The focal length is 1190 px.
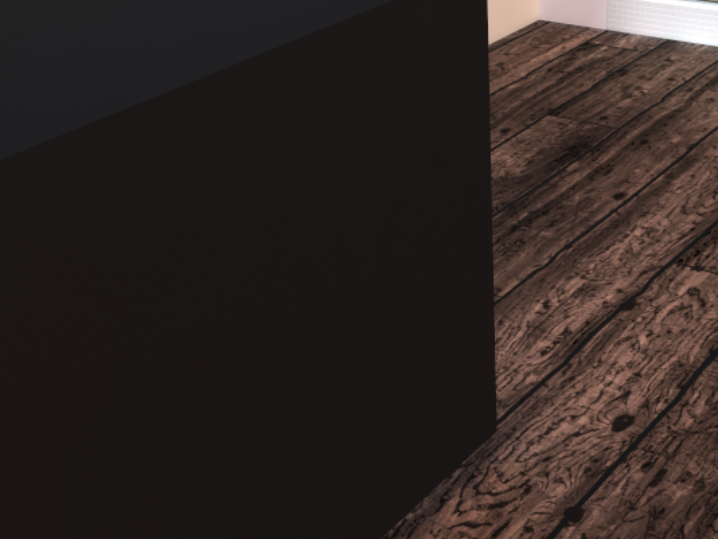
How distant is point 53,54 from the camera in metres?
1.25

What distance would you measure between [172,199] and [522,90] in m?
2.27

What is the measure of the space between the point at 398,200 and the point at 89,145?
1.69ft

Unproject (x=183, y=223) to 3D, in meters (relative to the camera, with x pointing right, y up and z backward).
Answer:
(-0.17, 0.05, -1.20)

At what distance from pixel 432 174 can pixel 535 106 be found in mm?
1724

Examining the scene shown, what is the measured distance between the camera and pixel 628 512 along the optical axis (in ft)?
5.71

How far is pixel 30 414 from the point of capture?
1119mm

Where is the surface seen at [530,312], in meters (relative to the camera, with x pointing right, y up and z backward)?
(0.32, -0.08, -2.25)

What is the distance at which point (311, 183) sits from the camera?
1345 millimetres

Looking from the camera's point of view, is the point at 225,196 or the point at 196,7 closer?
the point at 225,196

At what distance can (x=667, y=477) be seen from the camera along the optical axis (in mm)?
1800

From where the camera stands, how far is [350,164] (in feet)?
4.57

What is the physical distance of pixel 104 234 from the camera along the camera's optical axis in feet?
3.68

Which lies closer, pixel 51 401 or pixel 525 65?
pixel 51 401

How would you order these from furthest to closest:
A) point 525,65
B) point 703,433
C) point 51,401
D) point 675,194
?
point 525,65, point 675,194, point 703,433, point 51,401

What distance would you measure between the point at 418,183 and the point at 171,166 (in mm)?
444

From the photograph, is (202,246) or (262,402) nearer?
(202,246)

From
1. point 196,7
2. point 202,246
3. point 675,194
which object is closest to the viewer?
point 202,246

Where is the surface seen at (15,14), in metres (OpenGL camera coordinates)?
(-0.40, 0.30, -1.40)

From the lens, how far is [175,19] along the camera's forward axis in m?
1.35

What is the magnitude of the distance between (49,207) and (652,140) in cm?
215

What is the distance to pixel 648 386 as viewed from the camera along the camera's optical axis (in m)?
2.01

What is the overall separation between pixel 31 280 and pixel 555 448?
1048 millimetres
